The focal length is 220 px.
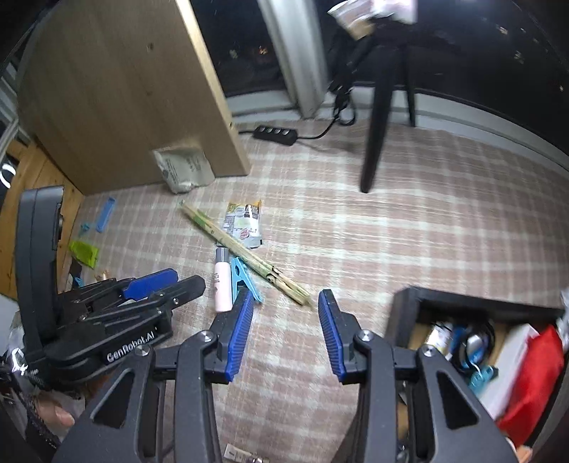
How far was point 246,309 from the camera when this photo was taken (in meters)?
0.103

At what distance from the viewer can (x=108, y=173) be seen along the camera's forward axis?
32.2 centimetres

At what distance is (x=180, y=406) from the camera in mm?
43

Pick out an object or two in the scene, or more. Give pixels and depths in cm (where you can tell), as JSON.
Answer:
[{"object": "black stand leg", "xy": [377, 125], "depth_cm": 17.8}, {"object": "wooden panel", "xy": [116, 89]}, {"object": "black container", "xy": [405, 303], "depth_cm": 14.8}, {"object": "white pouch", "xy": [182, 169], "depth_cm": 27.1}]

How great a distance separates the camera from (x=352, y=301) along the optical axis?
201mm

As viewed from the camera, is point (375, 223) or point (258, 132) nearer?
point (375, 223)

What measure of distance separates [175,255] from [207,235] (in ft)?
0.182

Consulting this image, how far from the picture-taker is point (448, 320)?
158 millimetres

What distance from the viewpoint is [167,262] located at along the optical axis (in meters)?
0.268

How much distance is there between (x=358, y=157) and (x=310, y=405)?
0.290m

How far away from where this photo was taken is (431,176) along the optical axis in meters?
0.222

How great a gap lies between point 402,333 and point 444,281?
91 millimetres

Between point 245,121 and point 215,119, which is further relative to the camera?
point 245,121

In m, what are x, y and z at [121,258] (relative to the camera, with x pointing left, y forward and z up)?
(0.280, 0.297, -0.036)

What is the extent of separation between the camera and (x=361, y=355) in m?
0.071

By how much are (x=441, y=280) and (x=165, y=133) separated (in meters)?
0.368

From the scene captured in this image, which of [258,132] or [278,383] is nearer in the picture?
[278,383]

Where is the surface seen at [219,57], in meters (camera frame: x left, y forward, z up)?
(0.104, 0.248, 0.283)
